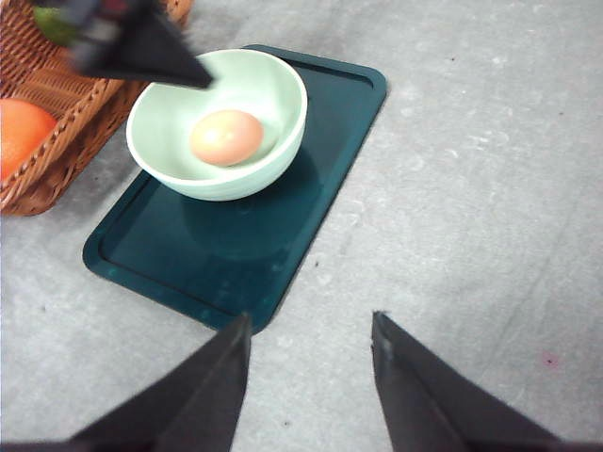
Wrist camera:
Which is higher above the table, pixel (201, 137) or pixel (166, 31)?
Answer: Pixel (166, 31).
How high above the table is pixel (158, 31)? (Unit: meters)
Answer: Approximately 0.148m.
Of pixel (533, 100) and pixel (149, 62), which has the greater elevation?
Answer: Pixel (149, 62).
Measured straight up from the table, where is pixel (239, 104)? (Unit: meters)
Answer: Approximately 0.029m.
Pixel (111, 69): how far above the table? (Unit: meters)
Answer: Approximately 0.141m.
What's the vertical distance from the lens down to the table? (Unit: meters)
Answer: Approximately 0.281m.
